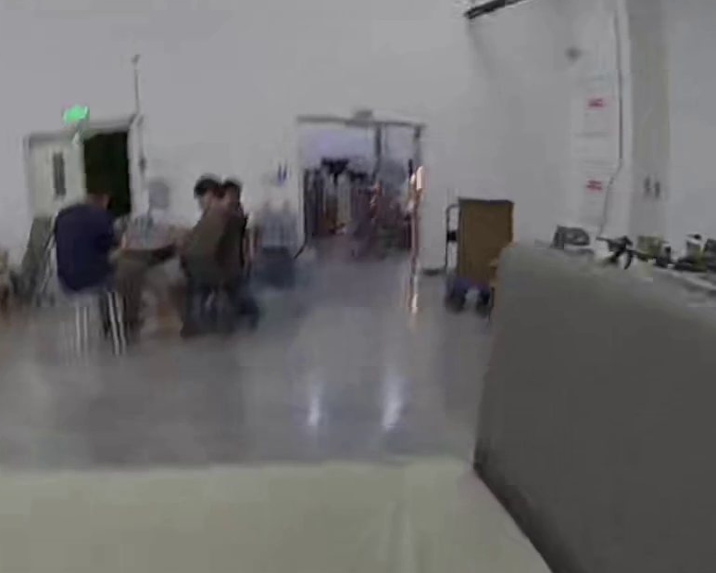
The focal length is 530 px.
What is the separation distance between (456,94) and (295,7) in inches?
93.12

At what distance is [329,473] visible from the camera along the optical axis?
1.162 m

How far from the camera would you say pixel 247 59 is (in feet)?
20.826

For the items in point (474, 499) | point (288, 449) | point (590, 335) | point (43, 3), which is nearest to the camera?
point (590, 335)

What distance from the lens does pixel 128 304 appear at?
3.748 m

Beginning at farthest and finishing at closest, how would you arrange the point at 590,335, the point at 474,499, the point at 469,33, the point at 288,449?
the point at 469,33, the point at 288,449, the point at 474,499, the point at 590,335

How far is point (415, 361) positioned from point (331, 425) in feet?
4.259

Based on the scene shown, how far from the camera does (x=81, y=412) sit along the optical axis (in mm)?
2678

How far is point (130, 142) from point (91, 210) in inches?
116.04

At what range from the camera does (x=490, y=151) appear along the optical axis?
24.204 ft

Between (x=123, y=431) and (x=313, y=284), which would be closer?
(x=123, y=431)

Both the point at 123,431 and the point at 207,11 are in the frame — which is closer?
the point at 123,431

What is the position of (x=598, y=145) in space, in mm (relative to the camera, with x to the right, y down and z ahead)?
(3421, -2091, 7032)

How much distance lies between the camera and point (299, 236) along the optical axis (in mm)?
6770

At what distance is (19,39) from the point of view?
213.23 inches

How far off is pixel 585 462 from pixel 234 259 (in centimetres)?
351.4

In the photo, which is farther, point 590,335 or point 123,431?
point 123,431

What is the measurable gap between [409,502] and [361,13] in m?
6.909

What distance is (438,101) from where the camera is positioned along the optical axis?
279.78 inches

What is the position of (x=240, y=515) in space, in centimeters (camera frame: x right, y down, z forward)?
(-22.6, 45.7, 96.3)

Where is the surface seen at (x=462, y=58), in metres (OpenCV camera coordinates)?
(1.578, -3.184, 7.097)

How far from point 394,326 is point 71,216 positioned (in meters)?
2.883

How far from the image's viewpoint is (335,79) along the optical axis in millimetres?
6699
